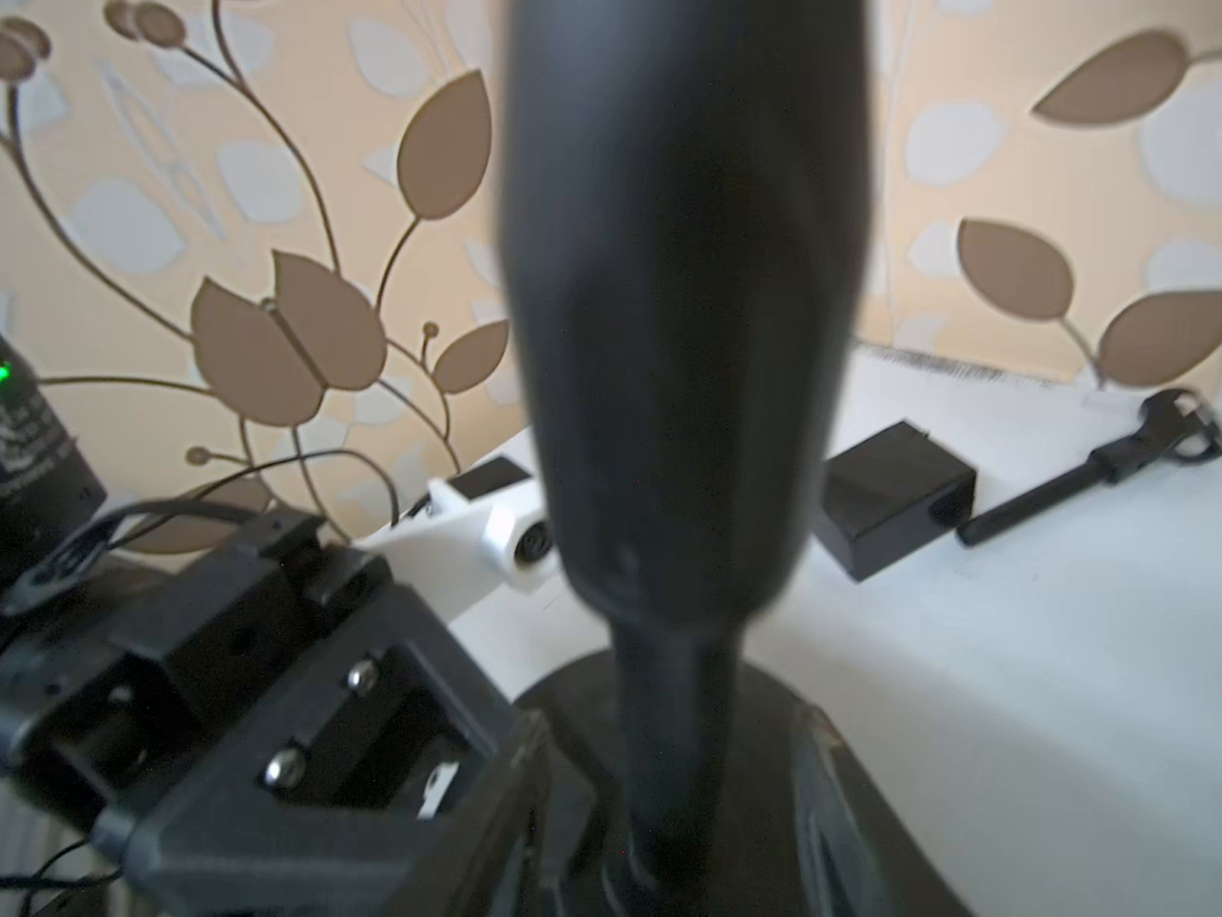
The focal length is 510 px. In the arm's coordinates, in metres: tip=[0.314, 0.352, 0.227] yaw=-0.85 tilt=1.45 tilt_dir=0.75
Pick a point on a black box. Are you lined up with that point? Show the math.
Black box: pixel (897, 485)
Going straight down, the gripper lands at: (665, 741)
Gap right in the image ≈ 0.121 m
Gap up in the image ≈ 0.235 m
Image right, in the arm's axes = (cos(yaw), sin(yaw)) = (cos(-0.85), sin(-0.85)) = (0.660, -0.751)
Image up, in the arm's axes = (-sin(yaw), cos(yaw)) = (0.751, 0.660)
Move = gap right × image right + gap up × image up = 0.121 × (0.660, -0.751) + 0.235 × (0.751, 0.660) = (0.256, 0.064) m
Target = tip + move = (0.314, 0.352) + (0.256, 0.064) = (0.570, 0.416) m
Length of the move = √(0.256² + 0.064²) = 0.264 m
Lined up (within 0.02 m)? 0.264 ≥ 0.02, so no
